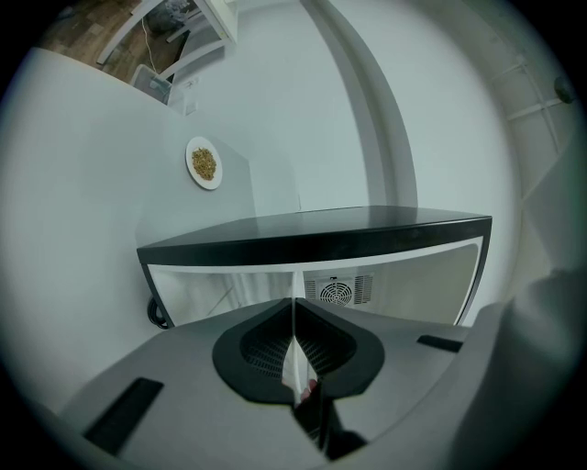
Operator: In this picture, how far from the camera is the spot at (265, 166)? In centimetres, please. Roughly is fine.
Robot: 64 cm.
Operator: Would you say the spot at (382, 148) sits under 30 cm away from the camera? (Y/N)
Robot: N.
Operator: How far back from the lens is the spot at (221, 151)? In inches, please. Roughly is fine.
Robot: 16 in.
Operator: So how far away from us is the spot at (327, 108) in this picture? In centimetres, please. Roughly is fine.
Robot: 55 cm.
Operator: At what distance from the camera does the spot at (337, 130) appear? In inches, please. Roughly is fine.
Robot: 22 in.
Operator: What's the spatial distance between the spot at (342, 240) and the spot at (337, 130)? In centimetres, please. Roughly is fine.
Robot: 72 cm.
